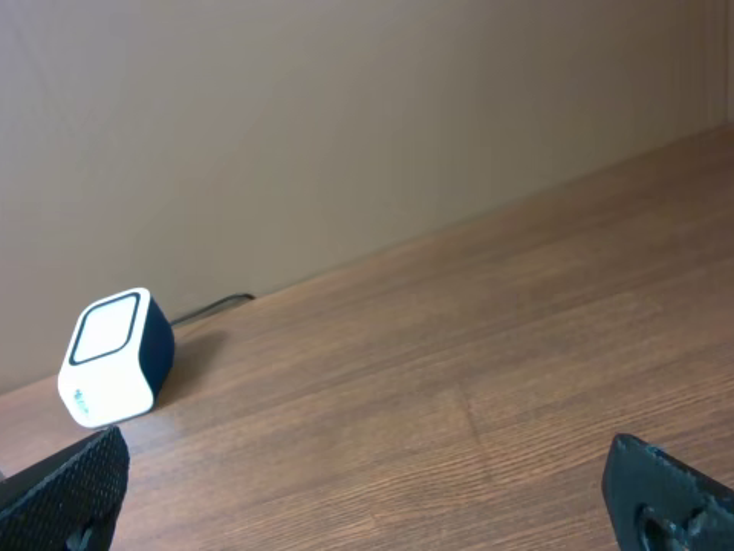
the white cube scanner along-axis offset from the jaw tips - 12.4 inches
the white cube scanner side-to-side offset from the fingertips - 9.4 inches to the left
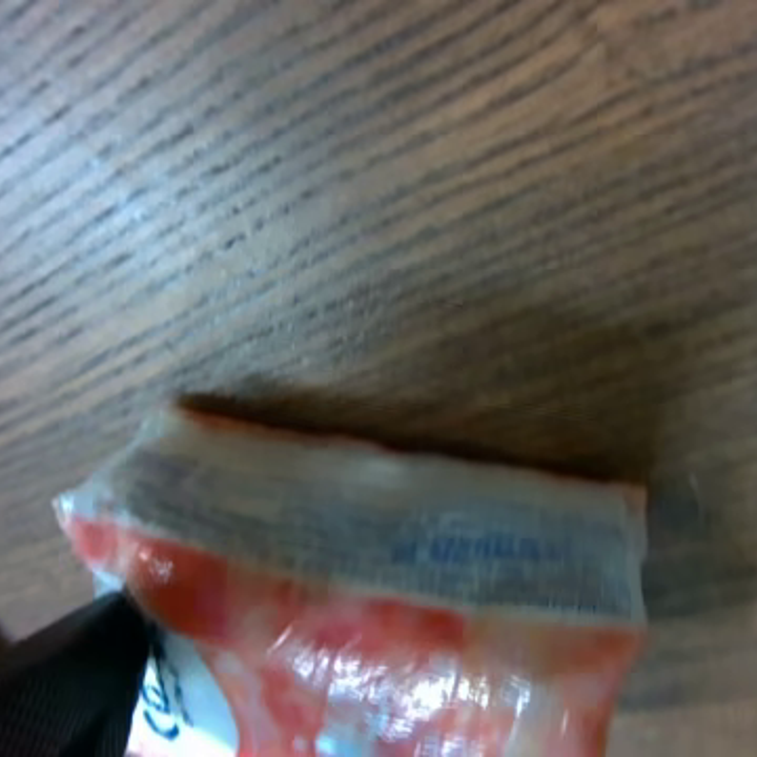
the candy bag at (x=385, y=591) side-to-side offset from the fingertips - 0.3 inches to the left
